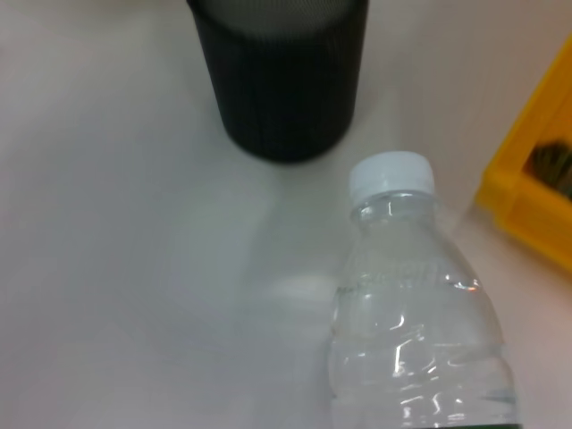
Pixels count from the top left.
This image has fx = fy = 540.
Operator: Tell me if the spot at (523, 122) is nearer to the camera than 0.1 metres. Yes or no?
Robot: no
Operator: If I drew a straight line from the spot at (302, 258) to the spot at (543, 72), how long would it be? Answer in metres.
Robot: They're about 0.186 metres apart.
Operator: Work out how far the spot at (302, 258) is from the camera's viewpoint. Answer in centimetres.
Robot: Somewhere near 29.0 centimetres.
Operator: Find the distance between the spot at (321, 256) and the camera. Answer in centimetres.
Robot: About 29.0 centimetres.
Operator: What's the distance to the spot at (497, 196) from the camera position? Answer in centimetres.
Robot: It's roughly 24.5 centimetres from the lens.
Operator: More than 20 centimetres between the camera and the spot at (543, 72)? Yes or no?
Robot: yes
